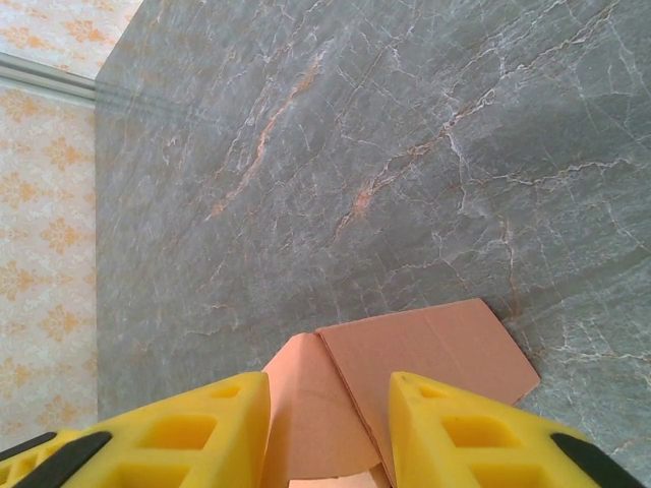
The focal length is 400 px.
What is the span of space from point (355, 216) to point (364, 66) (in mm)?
87

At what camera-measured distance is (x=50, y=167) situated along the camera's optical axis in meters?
0.66

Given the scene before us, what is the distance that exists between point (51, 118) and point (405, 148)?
0.71 meters

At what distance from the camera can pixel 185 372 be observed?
379mm

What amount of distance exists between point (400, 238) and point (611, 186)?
95 millimetres

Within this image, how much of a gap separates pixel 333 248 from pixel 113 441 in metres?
0.19

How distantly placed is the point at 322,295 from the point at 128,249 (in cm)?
36.3

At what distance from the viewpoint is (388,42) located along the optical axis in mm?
219

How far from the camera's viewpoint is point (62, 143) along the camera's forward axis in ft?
2.21

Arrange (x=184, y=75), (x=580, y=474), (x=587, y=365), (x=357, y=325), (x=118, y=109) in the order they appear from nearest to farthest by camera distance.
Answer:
(x=580, y=474) < (x=357, y=325) < (x=587, y=365) < (x=184, y=75) < (x=118, y=109)

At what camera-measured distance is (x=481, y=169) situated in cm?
17.9

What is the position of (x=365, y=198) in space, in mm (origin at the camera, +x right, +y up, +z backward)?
(20, 24, -227)

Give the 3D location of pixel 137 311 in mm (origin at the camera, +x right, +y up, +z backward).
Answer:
(-231, -85, -475)

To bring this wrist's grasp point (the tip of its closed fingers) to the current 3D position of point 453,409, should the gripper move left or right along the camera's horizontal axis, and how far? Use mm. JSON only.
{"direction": "right", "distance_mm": 22}

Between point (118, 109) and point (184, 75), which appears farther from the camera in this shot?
point (118, 109)

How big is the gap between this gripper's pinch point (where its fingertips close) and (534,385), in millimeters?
103

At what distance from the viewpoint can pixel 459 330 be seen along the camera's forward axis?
0.487ft

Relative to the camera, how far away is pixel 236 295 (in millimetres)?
320

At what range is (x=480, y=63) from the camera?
0.592ft

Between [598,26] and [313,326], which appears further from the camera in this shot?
[313,326]

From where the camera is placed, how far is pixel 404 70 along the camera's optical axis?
0.21 meters

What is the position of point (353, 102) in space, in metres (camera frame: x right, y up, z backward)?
(0.014, 0.082, -0.236)

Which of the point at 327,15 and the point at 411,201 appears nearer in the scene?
the point at 411,201

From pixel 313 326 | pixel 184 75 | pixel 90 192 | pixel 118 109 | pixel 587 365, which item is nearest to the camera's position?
pixel 587 365

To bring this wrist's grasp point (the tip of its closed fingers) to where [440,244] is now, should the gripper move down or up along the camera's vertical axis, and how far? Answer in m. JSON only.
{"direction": "up", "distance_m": 0.033}

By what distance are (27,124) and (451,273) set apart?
745 mm

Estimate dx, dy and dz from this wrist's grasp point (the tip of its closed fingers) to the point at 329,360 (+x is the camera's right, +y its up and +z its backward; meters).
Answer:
(-0.001, 0.004, -0.009)
